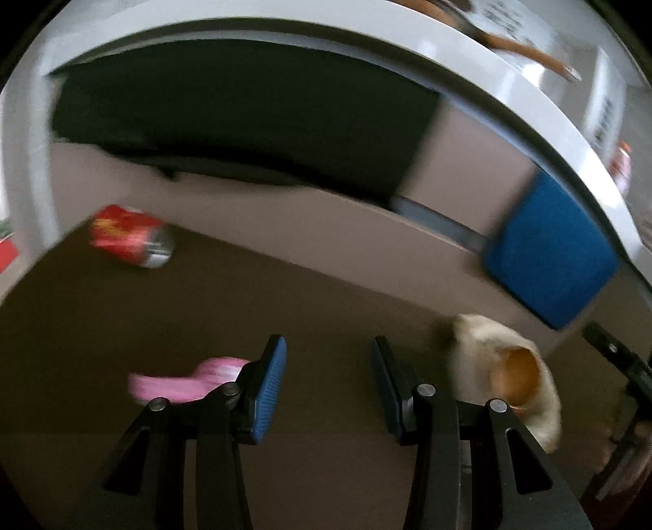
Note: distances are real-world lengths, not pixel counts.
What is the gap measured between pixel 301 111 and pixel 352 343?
253 mm

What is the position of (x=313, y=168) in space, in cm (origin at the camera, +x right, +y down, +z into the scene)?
(-1.4, -11.2, 24.8)

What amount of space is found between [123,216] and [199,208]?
11.1 cm

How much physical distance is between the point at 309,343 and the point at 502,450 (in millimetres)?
223

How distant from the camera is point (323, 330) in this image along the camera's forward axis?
0.898 feet

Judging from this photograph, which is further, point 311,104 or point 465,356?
point 465,356

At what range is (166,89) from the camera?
0.608 feet

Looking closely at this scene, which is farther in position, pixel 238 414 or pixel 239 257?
pixel 239 257

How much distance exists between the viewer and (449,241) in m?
0.30

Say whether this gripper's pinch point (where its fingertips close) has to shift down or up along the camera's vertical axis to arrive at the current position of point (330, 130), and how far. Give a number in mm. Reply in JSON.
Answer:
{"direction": "up", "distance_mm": 179}

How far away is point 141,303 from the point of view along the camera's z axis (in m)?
0.21

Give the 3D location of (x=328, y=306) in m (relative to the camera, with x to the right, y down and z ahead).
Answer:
(0.003, 0.039, 0.307)

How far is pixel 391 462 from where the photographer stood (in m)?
0.17

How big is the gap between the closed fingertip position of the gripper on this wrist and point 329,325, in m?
0.15

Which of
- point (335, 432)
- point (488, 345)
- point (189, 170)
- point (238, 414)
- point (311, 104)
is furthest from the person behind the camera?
point (488, 345)

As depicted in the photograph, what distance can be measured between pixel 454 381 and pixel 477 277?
153 millimetres

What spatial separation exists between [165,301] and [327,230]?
0.685ft

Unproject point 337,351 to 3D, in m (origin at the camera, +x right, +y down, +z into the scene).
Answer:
(0.011, 0.081, 0.257)

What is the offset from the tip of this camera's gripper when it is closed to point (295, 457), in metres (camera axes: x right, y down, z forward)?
(-0.024, 0.109, 0.028)

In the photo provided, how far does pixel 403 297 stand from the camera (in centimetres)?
35.6

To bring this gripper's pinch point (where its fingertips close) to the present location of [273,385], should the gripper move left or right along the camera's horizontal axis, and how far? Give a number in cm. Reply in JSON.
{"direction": "left", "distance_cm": 2.1}

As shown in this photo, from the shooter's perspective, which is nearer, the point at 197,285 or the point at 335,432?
the point at 335,432

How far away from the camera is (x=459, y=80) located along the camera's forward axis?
166 mm

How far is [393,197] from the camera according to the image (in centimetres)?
26.4

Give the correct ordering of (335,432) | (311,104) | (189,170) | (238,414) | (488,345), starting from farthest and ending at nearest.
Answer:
1. (488,345)
2. (189,170)
3. (311,104)
4. (335,432)
5. (238,414)

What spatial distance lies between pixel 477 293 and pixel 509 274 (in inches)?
2.38

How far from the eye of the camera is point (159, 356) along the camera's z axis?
0.18 metres
